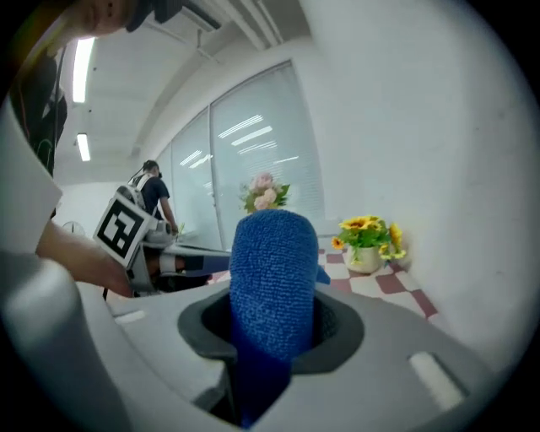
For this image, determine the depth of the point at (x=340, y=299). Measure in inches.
2.4
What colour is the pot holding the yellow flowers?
White or cream
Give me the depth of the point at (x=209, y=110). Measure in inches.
48.3
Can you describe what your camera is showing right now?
A rolled blue cloth is held in the gripper in front of a checkered table with potted flowers, with people and a glass partition in a white room behind.
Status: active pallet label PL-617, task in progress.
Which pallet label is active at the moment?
PL-617
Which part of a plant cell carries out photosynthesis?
The chloroplast
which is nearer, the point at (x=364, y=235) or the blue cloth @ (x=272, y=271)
blue cloth @ (x=272, y=271)
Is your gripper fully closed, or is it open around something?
It isn't fully closed; its jaws are parted around a blue object.
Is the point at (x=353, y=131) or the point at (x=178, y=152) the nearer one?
point at (x=353, y=131)
